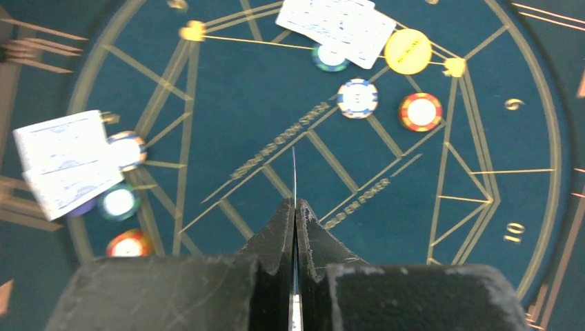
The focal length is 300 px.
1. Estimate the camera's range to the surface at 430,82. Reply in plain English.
From the lens, the surface at 430,82 is about 0.330 m away.
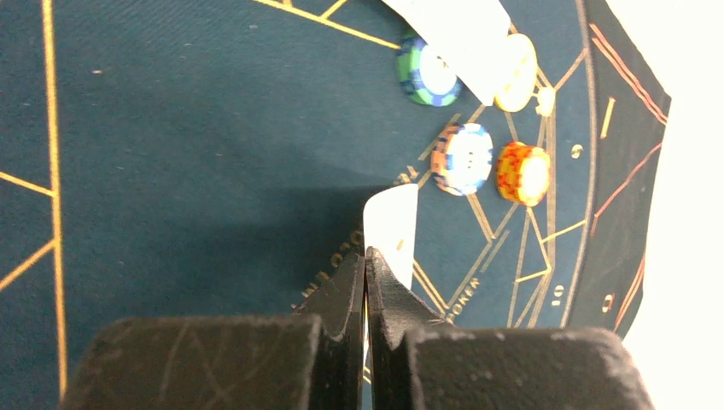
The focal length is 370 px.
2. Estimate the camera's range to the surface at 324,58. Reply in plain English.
From the lens, the surface at 324,58 is about 0.154 m away.
